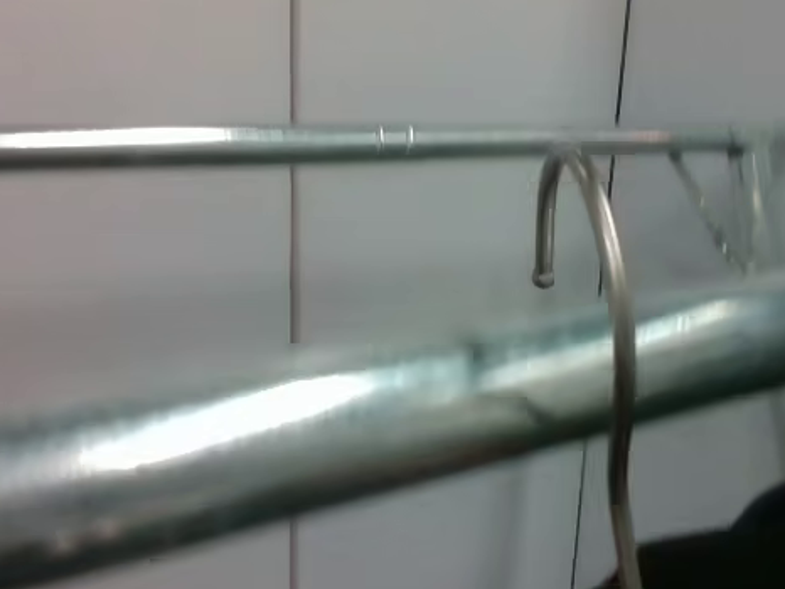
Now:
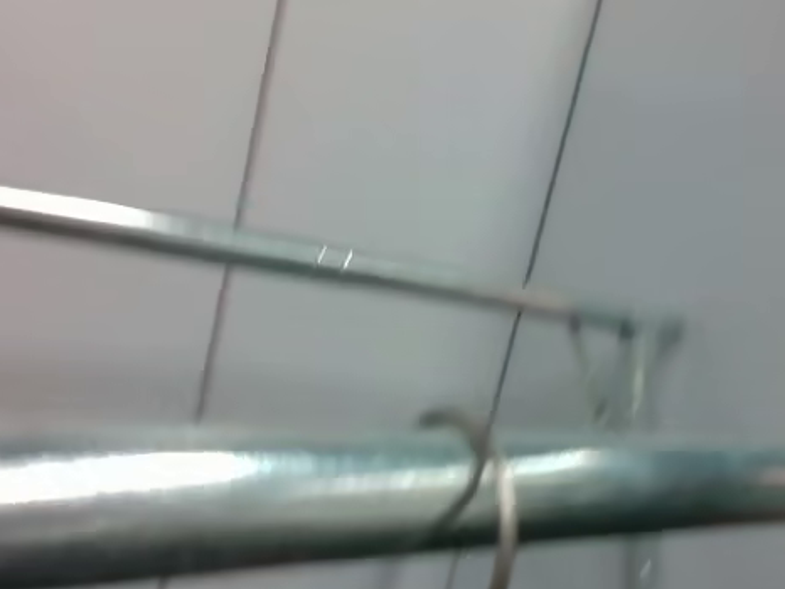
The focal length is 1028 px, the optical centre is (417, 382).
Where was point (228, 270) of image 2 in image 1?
[293, 170]
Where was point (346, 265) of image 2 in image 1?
[410, 143]
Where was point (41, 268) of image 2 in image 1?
[104, 206]
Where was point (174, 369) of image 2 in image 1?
[261, 285]
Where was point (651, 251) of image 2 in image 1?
[749, 56]
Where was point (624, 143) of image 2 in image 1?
out of view
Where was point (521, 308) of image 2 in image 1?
[614, 151]
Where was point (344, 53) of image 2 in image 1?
out of view
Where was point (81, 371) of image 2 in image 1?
[169, 304]
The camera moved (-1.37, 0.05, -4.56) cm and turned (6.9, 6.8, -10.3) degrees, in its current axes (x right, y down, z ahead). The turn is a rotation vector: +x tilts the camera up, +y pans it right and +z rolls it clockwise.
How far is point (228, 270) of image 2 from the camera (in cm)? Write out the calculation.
In image 1: (293, 170)
Lens distortion: small
With the camera's turn undone = (293, 170) rotated by (-6.9, -6.8, 10.3) degrees = (200, 264)
Parallax in x = 200 - 228 = -28 px
Pixels from centre = 200 - 417 = -217 px
Depth = (focal length * move right - pixels from centre * move ahead) / parallax = (1028 * (-1.37) - (-217) * (-4.56)) / (-28) = (-1408.36 - 989.52) / (-28) = -2397.88 / (-28) = 85.6 cm
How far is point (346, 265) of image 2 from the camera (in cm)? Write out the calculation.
In image 1: (410, 143)
Lens distortion: small
With the camera's turn undone = (410, 143) rotated by (-6.9, -6.8, 10.3) degrees = (321, 261)
Parallax in x = 321 - 346 = -25 px
Pixels from centre = 321 - 417 = -96 px
Depth = (focal length * move right - pixels from centre * move ahead) / parallax = (1028 * (-1.37) - (-96) * (-4.56)) / (-25) = (-1408.36 - 437.76) / (-25) = -1846.12 / (-25) = 73.8 cm
